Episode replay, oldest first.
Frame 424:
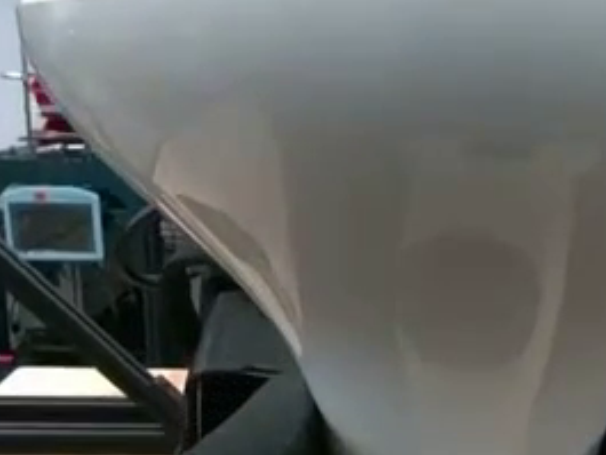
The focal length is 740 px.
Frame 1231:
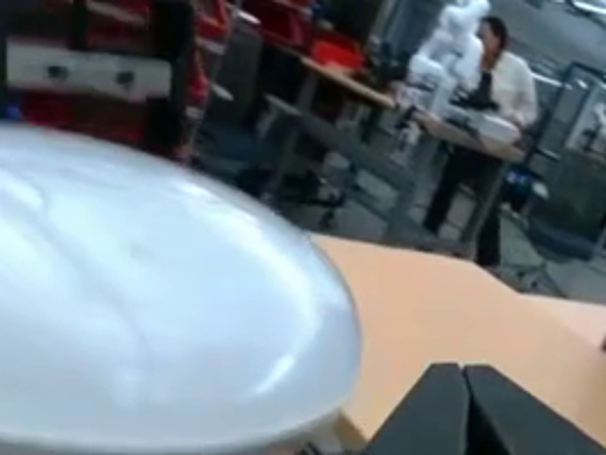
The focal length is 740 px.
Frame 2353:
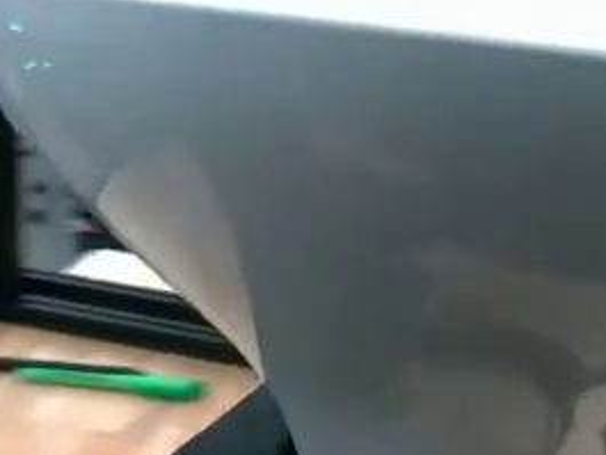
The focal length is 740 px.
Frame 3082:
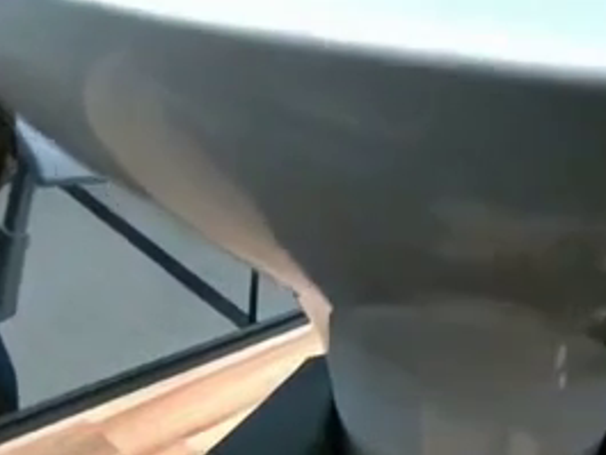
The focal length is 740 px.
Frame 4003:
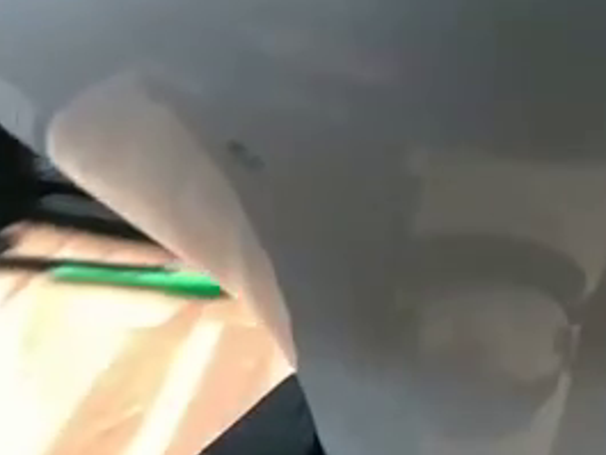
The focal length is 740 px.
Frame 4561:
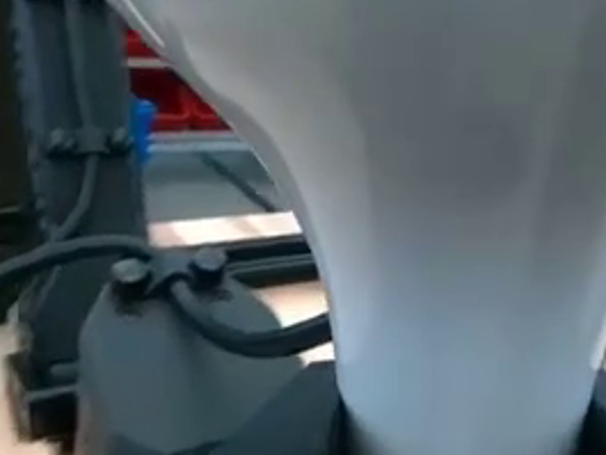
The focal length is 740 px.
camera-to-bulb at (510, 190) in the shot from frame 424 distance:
5.5 cm
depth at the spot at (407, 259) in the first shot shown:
6.0 cm
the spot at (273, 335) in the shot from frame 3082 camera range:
58.6 cm
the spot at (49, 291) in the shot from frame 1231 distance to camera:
10.4 cm
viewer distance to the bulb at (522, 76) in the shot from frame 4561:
5.7 cm
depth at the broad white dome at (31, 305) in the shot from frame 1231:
10.1 cm
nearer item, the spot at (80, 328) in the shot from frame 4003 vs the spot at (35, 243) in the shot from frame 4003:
The spot at (80, 328) in the shot from frame 4003
